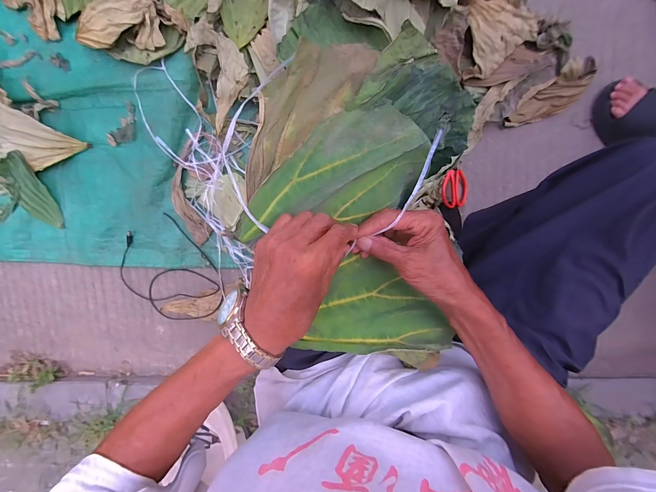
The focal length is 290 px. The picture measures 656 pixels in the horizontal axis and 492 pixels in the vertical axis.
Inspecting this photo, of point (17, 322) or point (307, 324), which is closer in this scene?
point (307, 324)

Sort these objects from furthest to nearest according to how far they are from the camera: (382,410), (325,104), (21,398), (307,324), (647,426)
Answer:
(21,398), (647,426), (382,410), (325,104), (307,324)

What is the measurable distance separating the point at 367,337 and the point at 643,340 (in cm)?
81.7

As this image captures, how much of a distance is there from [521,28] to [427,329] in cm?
69.4

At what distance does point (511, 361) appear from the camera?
0.881 ft

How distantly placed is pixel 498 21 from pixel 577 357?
646mm

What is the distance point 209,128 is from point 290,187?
54.9cm

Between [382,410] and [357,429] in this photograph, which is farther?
[382,410]

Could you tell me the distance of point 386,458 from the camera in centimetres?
23.9

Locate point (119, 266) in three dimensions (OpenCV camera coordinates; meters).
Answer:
(-0.540, 0.052, 0.745)

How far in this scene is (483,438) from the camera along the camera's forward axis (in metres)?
0.296

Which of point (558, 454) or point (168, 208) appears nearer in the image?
point (558, 454)

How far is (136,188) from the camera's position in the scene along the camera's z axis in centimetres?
70.5

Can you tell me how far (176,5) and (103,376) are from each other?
3.083 ft

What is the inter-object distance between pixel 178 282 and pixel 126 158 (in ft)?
1.068

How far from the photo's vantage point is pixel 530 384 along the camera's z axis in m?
0.270

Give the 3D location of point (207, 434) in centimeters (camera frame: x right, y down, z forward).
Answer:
(-31.1, 48.8, 74.4)

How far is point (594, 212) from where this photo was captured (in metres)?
0.327

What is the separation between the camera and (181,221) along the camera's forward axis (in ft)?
2.398

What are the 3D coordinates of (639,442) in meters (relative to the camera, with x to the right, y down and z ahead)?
(0.735, 0.462, 0.679)

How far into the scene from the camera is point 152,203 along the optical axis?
706mm

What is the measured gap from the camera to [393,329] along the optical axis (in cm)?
30.9

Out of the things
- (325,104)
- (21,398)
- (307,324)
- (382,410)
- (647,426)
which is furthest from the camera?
(21,398)
